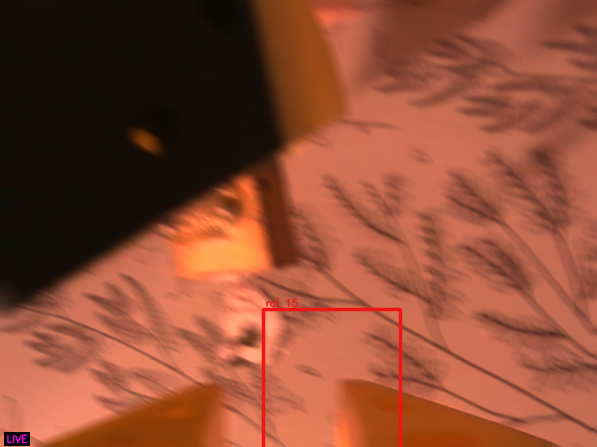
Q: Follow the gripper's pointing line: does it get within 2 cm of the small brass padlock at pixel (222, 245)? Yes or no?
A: No.
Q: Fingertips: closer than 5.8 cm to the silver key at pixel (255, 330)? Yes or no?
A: Yes.
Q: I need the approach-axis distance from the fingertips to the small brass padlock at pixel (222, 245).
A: 1 cm.
